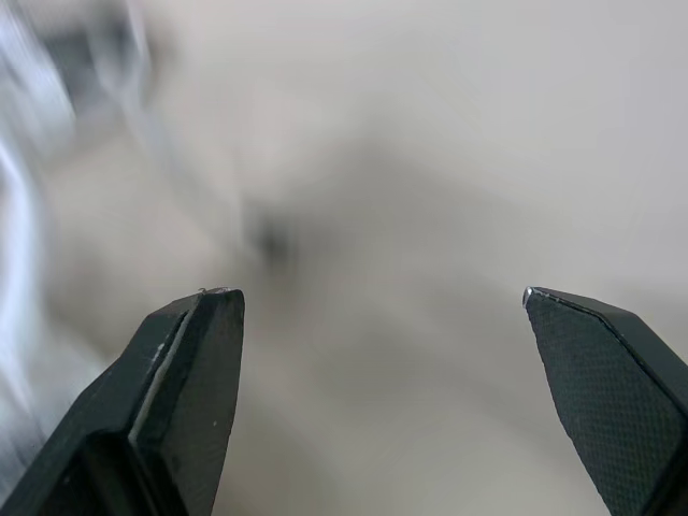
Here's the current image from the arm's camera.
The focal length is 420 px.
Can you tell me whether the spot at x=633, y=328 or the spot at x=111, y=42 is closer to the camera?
The spot at x=633, y=328
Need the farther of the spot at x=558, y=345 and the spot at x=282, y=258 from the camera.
The spot at x=282, y=258
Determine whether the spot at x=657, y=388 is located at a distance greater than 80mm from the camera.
Nope
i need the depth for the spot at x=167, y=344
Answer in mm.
About 66mm
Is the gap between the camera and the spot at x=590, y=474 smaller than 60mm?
Nope
